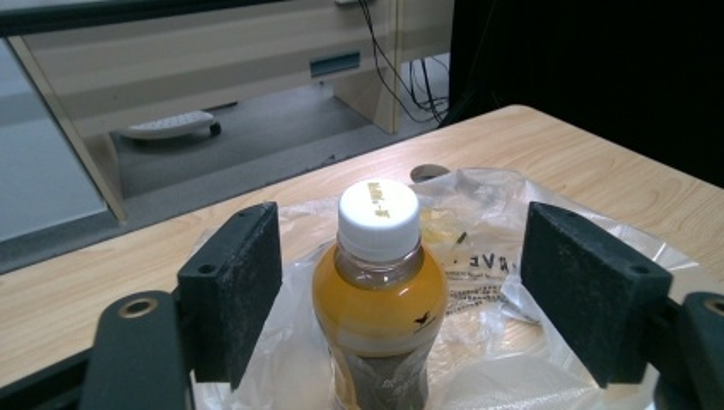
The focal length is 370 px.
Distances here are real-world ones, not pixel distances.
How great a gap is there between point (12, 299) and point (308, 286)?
10.58 inches

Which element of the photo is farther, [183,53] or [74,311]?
[183,53]

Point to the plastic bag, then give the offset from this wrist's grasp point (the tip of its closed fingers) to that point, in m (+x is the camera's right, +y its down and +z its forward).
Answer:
[478, 282], offset (0.085, 0.056, 0.189)

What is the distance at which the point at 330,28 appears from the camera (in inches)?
53.47

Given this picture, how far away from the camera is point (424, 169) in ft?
1.477

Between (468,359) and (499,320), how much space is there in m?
0.041

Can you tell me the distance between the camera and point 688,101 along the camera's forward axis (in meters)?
1.053

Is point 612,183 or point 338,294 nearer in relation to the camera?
point 338,294

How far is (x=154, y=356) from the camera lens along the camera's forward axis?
0.168 feet

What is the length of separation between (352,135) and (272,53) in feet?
1.915

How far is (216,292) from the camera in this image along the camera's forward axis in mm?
66

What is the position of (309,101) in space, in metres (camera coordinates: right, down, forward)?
(-0.297, -0.584, 2.087)

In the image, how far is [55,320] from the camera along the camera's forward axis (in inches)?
11.57

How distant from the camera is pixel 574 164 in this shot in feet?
1.479

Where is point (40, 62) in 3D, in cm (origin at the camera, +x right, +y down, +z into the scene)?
(-87.8, -39.0, 100.3)

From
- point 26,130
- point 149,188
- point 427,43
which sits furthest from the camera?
point 427,43

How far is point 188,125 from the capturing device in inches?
66.39

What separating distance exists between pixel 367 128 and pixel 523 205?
1.602 m
